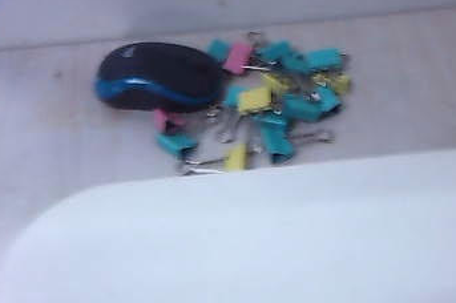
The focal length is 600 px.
Poking the mouse so it drifts away from the yellow clip at pixel (255,100): left or right side, as the camera sees it?
Answer: right
Using screen coordinates where y increases downward, is the dy needed to move a cursor from the teal clip at pixel (176,144) to the mouse negative or positive?
Answer: negative
If a wiper moved rightward across the whole photo, which would it pass later, the yellow clip at pixel (255,100) or the mouse?
Answer: the yellow clip
